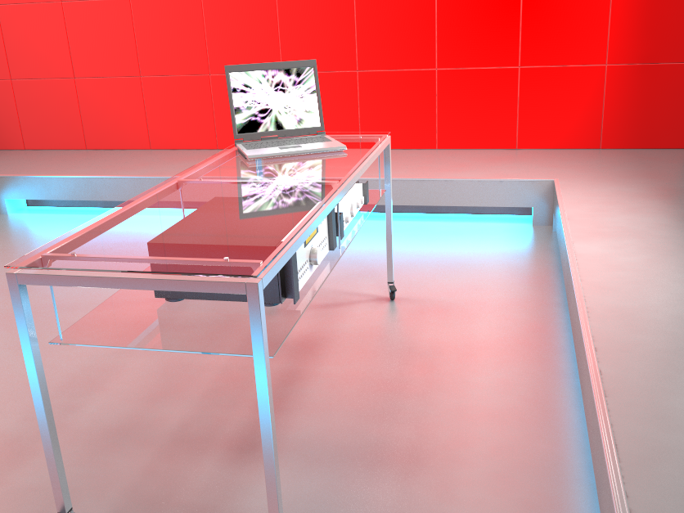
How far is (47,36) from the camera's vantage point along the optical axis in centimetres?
499

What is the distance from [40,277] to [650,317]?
65.7 inches

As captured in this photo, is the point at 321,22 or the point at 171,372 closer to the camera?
the point at 171,372

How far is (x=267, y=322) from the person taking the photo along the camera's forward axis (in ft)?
5.51

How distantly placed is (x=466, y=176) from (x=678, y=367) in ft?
7.21

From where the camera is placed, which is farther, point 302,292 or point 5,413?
point 5,413

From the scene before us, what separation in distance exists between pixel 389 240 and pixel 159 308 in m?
1.31

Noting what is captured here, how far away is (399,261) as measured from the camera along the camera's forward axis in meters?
3.43

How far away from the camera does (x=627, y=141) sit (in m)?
4.36

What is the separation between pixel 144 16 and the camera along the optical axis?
4786 millimetres

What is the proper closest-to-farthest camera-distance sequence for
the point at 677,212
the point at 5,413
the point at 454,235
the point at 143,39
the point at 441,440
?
the point at 441,440 < the point at 5,413 < the point at 677,212 < the point at 454,235 < the point at 143,39

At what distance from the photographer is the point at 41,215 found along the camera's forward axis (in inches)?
178

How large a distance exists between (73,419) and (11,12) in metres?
3.78

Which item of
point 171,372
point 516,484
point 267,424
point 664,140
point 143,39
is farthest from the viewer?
point 143,39

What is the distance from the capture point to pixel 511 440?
201cm

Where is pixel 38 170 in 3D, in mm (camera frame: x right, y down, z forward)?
(-1908, -541, 4594)

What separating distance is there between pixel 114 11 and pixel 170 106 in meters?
0.71

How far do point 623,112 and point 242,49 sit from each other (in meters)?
2.41

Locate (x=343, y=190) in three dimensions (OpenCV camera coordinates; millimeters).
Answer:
(4, -187, 2050)

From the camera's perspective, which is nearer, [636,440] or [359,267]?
[636,440]

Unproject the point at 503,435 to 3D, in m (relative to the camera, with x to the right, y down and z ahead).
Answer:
(0.46, 0.50, 2.04)

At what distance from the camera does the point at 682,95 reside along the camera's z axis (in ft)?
13.8

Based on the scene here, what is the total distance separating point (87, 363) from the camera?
259 centimetres
